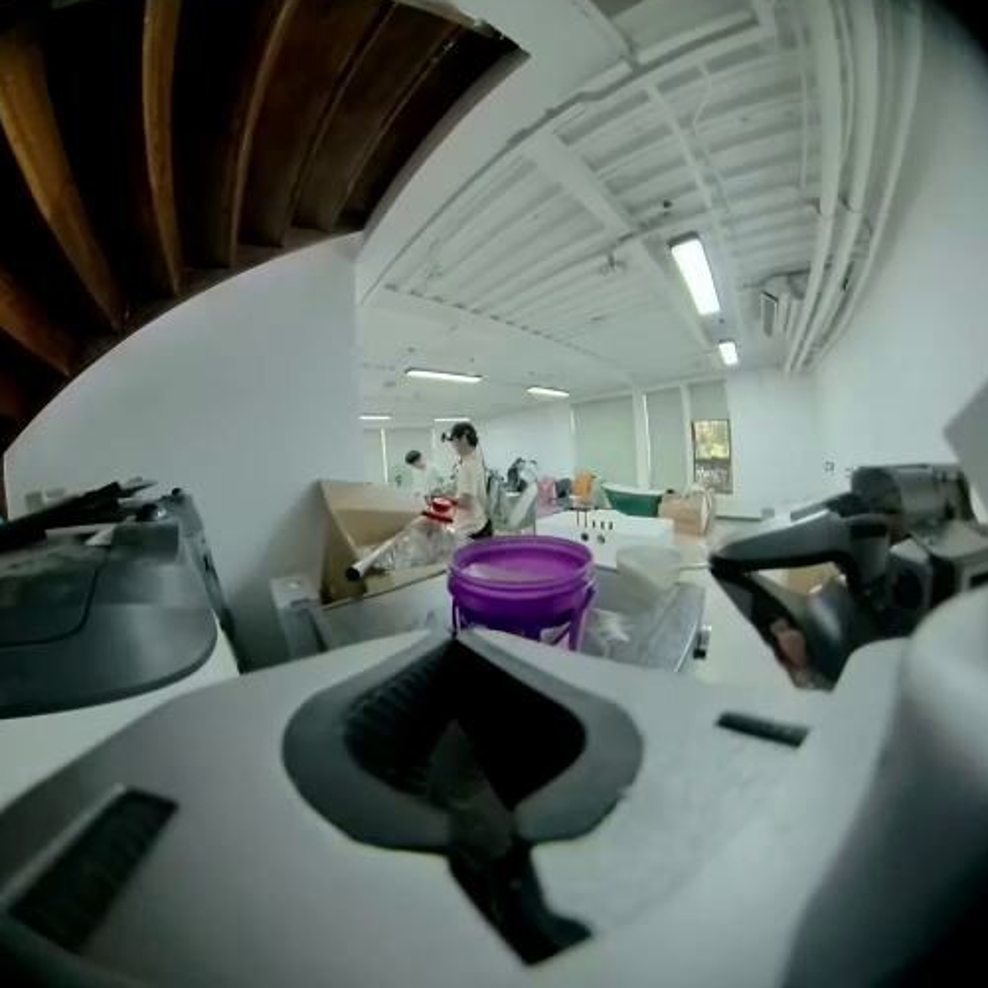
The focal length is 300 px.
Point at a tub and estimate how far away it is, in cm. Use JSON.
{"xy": [524, 581], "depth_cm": 25.6}
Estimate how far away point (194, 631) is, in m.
0.208
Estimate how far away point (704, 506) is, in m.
3.522
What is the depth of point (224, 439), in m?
1.100
